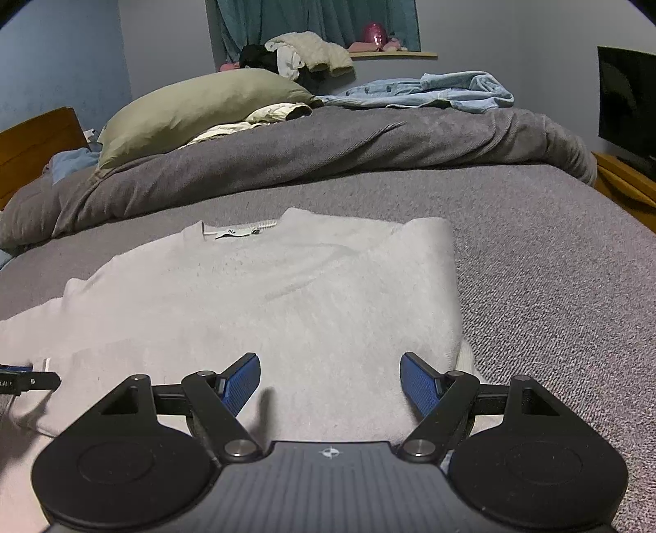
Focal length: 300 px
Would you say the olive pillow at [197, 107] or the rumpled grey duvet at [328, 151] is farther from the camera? olive pillow
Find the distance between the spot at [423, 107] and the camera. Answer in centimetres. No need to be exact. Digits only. 68
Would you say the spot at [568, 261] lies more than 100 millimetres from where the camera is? yes
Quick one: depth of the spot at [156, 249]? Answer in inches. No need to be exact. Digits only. 17
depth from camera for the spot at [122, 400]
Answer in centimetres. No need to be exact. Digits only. 7
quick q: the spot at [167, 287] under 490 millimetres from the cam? yes
